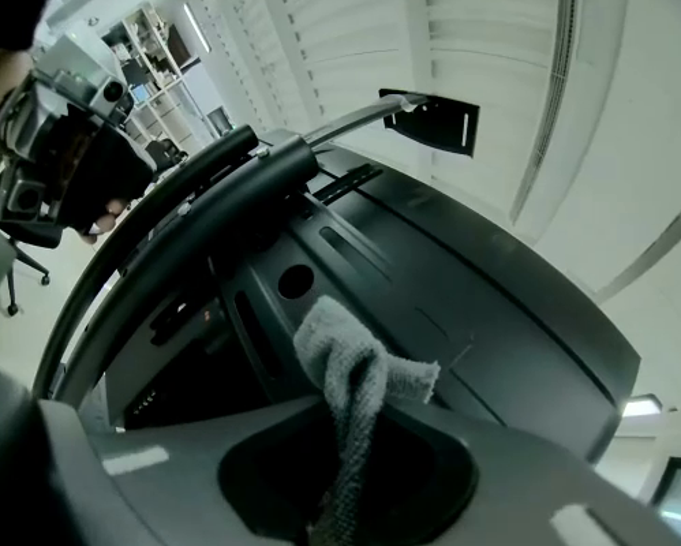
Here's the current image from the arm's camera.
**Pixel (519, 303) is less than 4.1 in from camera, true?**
No.

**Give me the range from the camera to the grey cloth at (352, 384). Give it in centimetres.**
Around 8.4 cm.

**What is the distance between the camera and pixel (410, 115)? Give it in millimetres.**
Around 400 mm.

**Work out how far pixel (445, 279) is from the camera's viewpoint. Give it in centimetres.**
Around 21.5 cm.

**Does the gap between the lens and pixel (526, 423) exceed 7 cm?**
Yes.

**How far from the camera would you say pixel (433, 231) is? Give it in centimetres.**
Around 26.2 cm.

